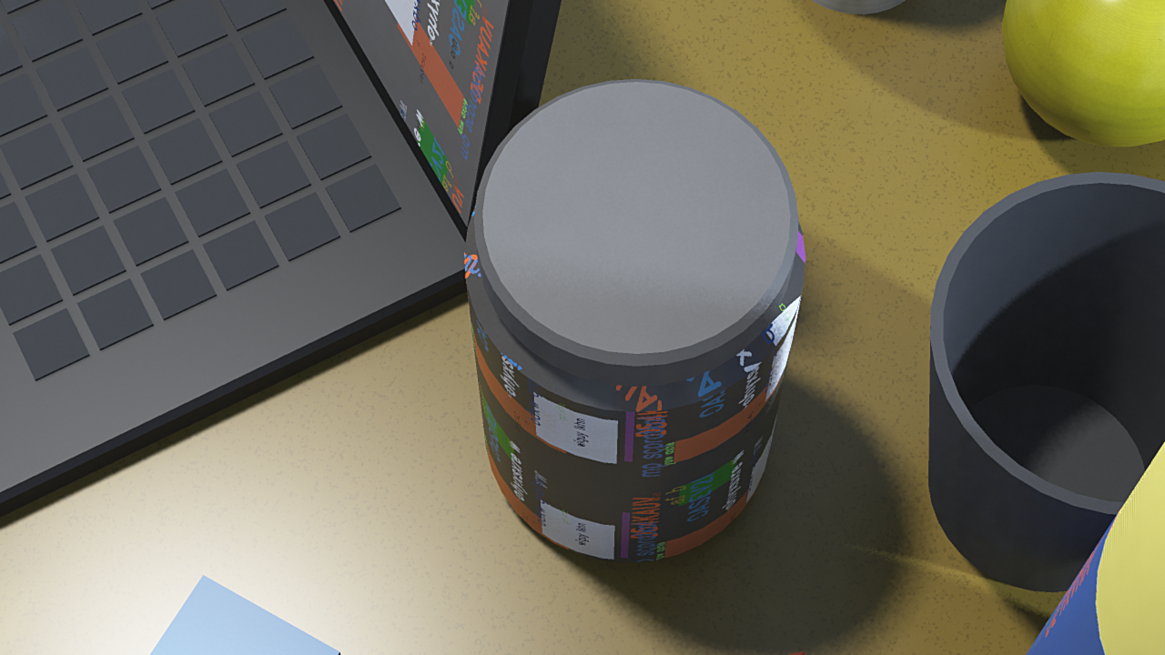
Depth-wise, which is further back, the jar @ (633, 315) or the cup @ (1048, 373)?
the cup
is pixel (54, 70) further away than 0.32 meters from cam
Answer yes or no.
yes
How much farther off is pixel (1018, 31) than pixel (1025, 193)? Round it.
0.08 meters
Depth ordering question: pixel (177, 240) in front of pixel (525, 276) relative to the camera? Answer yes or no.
no
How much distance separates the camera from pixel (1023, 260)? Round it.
0.53 meters
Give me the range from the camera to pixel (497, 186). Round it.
0.47 meters
